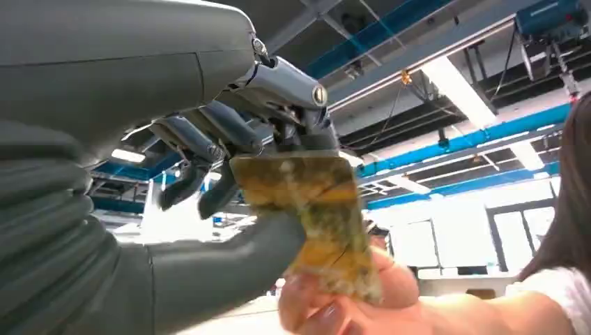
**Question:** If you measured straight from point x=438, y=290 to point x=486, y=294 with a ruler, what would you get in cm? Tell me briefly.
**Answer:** It's about 35 centimetres.

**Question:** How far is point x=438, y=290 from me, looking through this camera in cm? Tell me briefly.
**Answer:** I'd say 237 centimetres.

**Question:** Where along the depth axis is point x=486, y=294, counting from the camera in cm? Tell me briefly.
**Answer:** Close to 214 centimetres.

